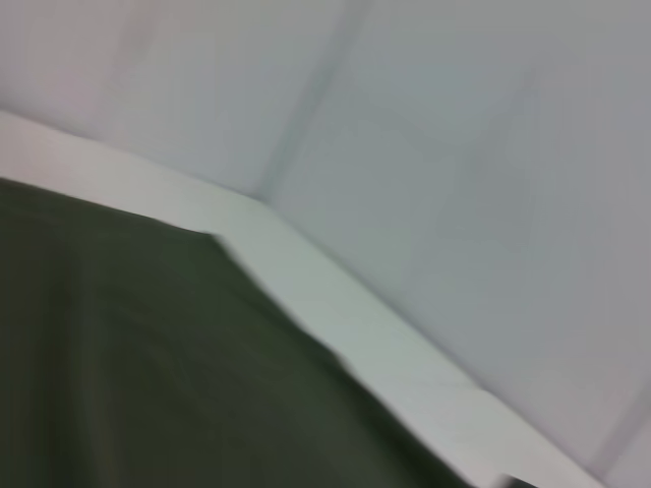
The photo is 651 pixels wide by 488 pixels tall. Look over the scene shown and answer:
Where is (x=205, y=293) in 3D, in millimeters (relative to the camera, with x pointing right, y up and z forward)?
(-118, -47, 650)

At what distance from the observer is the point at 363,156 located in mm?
1158

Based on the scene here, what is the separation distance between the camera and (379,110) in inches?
45.19

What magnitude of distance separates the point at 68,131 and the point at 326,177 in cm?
47.2

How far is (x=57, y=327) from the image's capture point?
1.448 ft

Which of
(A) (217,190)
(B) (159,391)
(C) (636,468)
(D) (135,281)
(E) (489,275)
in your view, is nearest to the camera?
(B) (159,391)

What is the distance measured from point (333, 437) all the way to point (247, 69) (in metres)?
0.763

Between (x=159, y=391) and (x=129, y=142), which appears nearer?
(x=159, y=391)

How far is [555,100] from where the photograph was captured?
945mm

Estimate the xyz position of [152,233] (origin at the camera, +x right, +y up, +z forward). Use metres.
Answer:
(-0.195, 0.017, 0.726)

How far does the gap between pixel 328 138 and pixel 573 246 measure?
20.42 inches

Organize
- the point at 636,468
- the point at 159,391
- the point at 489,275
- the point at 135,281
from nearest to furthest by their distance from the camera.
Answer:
the point at 159,391, the point at 135,281, the point at 636,468, the point at 489,275

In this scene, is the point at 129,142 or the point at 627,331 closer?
the point at 627,331

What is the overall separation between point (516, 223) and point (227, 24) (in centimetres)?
56.6

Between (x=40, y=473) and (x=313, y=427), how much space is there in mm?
244

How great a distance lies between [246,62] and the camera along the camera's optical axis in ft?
3.565

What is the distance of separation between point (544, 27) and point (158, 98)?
0.623 metres

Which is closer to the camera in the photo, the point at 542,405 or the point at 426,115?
the point at 542,405

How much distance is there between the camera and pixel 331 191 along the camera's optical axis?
1194mm

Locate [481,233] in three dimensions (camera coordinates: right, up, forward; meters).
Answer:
(0.259, 0.024, 0.988)

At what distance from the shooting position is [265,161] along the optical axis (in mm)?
1228

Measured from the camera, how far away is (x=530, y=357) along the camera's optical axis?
905 millimetres

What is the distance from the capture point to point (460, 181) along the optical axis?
40.42 inches
